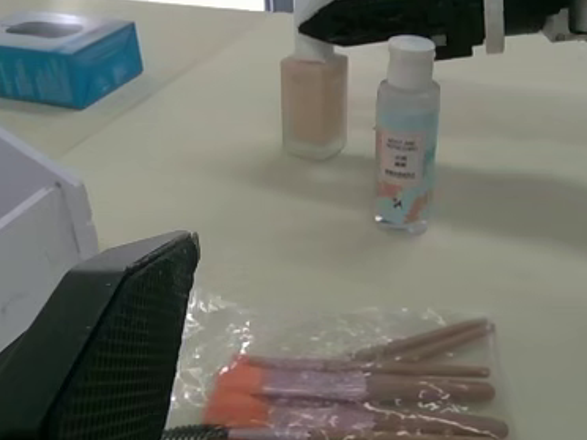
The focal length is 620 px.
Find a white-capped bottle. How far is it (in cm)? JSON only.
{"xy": [407, 108], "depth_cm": 30.7}
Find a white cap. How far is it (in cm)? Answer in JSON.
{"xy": [411, 54], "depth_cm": 29.5}
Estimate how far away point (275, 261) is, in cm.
31.6
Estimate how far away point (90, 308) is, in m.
0.069
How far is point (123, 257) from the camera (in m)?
0.081
